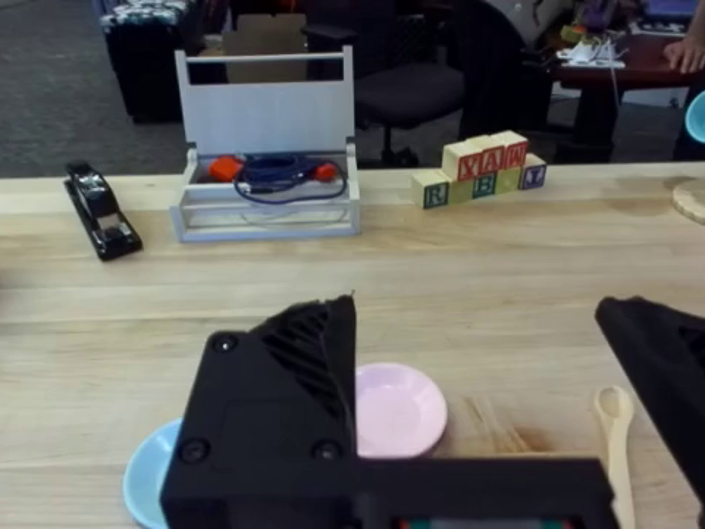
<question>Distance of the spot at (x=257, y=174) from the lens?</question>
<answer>Roughly 21.8 in.</answer>
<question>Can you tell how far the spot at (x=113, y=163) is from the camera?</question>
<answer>That's 110.4 in.</answer>
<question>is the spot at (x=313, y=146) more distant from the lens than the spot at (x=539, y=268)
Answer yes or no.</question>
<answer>Yes</answer>
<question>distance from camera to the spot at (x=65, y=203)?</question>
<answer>Close to 24.0 in.</answer>
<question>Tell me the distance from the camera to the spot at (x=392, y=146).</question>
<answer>I'd say 106.9 in.</answer>
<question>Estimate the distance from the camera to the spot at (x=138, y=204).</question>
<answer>I'd estimate 23.7 in.</answer>
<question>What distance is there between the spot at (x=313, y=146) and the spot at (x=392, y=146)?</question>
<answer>It comes to 85.8 in.</answer>
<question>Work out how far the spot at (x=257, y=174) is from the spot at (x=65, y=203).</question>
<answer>Roughly 9.3 in in a straight line.</answer>
